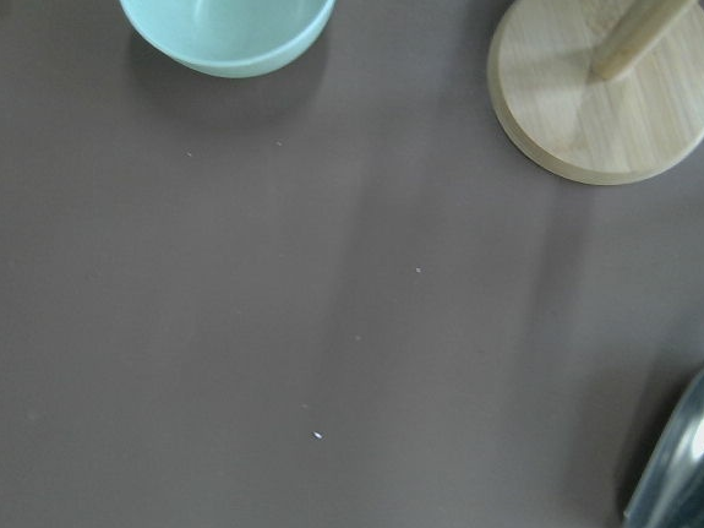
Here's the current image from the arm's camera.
- In this picture, how far from the camera is the spot at column 36, row 282?
- 374 millimeters
- depth of the spot at column 257, row 91
- 382 millimeters
- What depth does the camera see the spot at column 99, row 380 at?
- 367 millimeters
- How far is the spot at column 143, row 143 from me, looking through this camera?
- 382 millimeters
